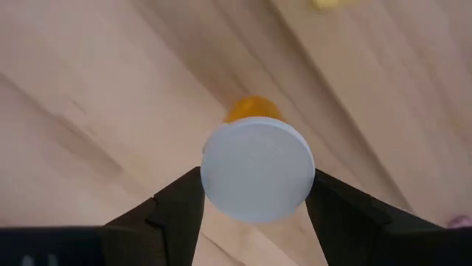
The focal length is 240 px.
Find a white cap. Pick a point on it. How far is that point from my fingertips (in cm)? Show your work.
Where the fingertips would meet: at (256, 176), depth: about 10.9 cm
White cap: at (258, 169), depth: about 9.0 cm
Ahead = object depth - fingertip depth = 9.0 - 10.9 = -1.9 cm
Right of the fingertips: about -0.1 cm
Down from the fingertips: about -0.6 cm
Straight-line distance = sqrt(ahead^2 + right^2 + down^2) = sqrt((-1.9)^2 + (-0.1)^2 + (-0.6)^2) = 2.0 cm
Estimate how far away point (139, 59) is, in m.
0.20
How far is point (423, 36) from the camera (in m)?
0.17
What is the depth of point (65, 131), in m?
0.21
